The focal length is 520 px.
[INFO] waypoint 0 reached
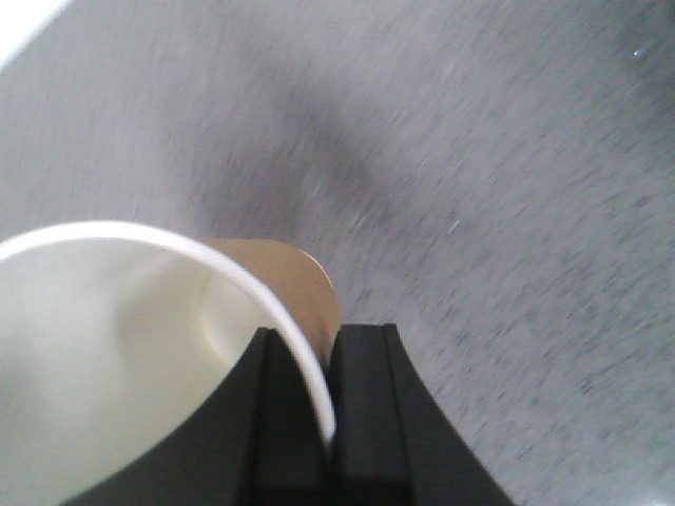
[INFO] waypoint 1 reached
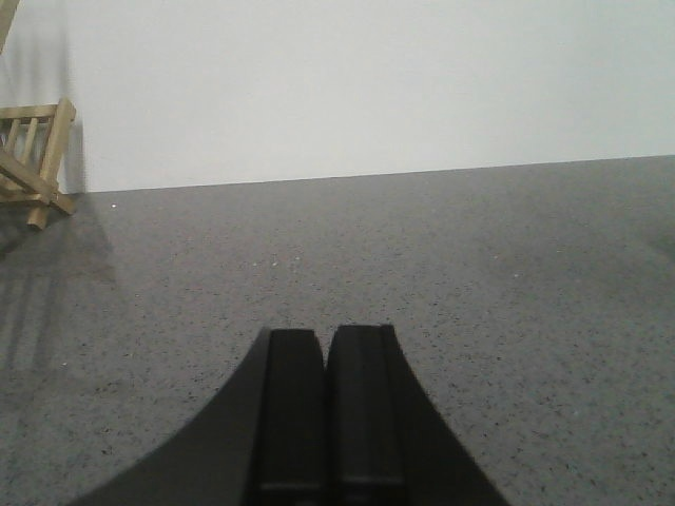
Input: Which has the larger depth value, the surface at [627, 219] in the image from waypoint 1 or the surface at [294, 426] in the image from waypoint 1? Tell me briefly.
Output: That's the surface at [627, 219] in the image from waypoint 1.
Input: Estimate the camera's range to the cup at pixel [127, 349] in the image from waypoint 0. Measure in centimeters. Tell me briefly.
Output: Around 16.4 cm.
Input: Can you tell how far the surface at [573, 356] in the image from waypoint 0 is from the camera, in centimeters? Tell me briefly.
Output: Around 28.5 cm.
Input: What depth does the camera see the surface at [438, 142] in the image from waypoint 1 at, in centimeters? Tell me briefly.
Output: That's 68.0 cm.
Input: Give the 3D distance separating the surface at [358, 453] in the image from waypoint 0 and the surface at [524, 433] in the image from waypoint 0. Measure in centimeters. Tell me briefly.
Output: Close to 24.8 cm.
